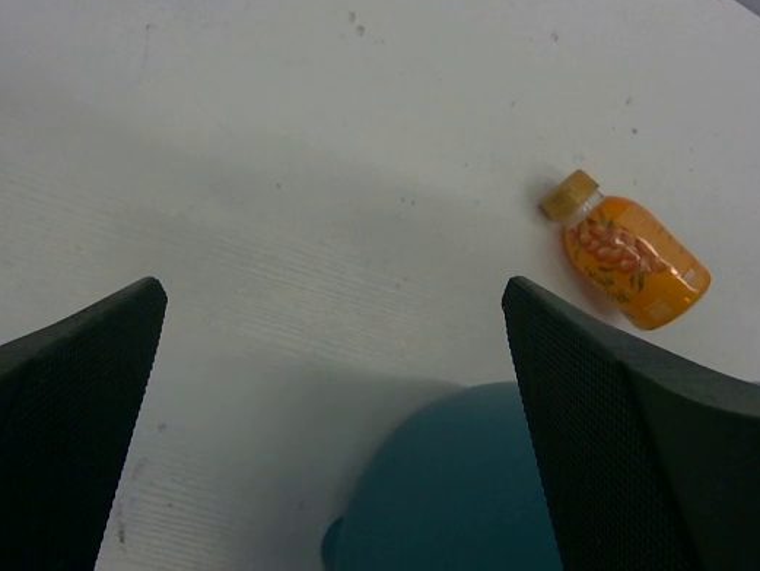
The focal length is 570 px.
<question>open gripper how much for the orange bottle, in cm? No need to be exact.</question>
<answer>Approx. 6 cm</answer>
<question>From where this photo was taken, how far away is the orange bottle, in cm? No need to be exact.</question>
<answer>Approx. 39 cm</answer>
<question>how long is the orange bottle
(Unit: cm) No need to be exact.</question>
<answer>Approx. 12 cm</answer>
